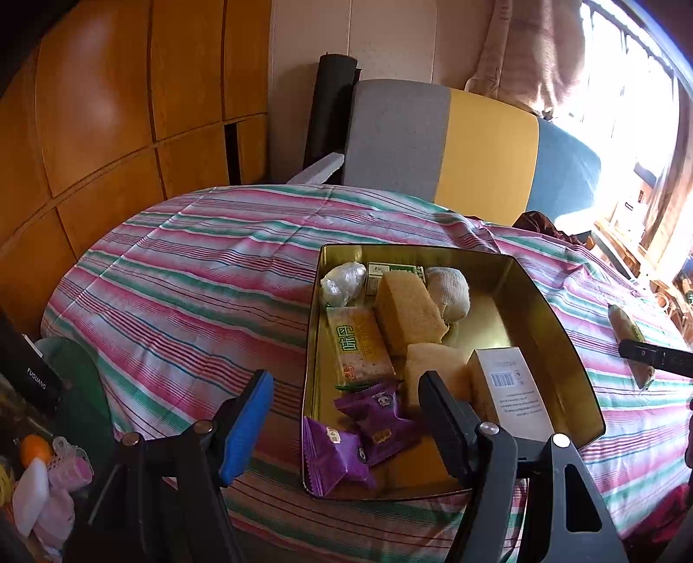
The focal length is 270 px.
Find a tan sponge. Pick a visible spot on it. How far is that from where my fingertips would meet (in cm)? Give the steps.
Where the fingertips would meet: at (344, 372), depth ≈ 13.1 cm
Tan sponge: at (407, 315), depth ≈ 24.3 cm
Ahead = object depth - fingertip depth = 24.3 - 13.1 = 11.2 cm
Right of the fingertips ≈ 5.9 cm
Down from the fingertips ≈ -2.3 cm
Straight-line distance = √(ahead² + right² + down²) = √(11.2² + 5.9² + (-2.3)²) = 12.9 cm
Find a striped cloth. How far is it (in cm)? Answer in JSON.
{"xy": [191, 296], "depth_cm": 31.8}
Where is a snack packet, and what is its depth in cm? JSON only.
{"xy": [374, 407], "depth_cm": 18.4}
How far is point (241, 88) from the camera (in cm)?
81.9
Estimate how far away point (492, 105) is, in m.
0.69
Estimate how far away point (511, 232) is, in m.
0.53
